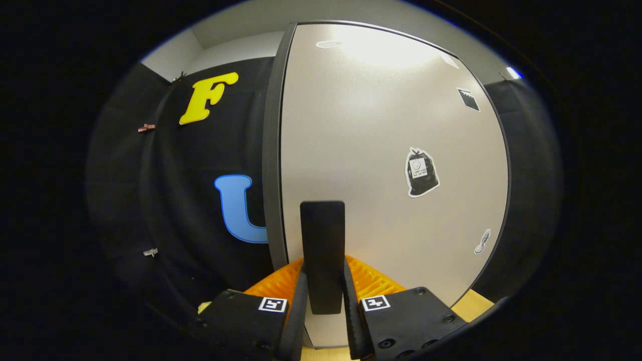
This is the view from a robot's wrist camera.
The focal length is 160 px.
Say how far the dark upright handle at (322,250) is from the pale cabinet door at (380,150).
10.3 centimetres
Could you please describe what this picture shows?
A fisheye view shows a gripper with orange fingers at a dark upright handle on a pale door with stickers, beside black fabric with colourful letters on it.
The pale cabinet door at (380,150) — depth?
13.3 centimetres
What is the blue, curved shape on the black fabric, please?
It is a blue letter U.
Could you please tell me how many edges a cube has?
Twelve edges
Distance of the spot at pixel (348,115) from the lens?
12.8 centimetres
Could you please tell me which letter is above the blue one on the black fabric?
The yellow letter F is above the blue letter.
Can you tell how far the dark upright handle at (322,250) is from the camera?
10.5 centimetres
